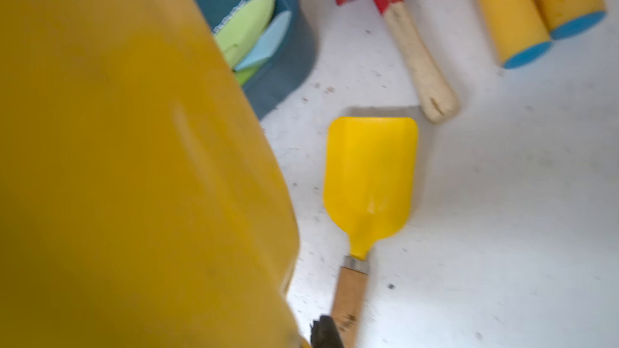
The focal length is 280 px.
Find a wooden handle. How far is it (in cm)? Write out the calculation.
Position in the image: (436, 94)
Edges: (386, 9), (448, 119)
Size in pixels = sqrt((448 - 386)^2 + (119 - 9)^2) = 126 px
Real size ≈ 9.1 cm
Depth = focal length * real size / size in pixels = 280 * 9.1 / 126 = 20.2 cm
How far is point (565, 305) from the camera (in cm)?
15.9
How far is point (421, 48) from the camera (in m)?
0.199
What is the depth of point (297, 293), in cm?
24.7
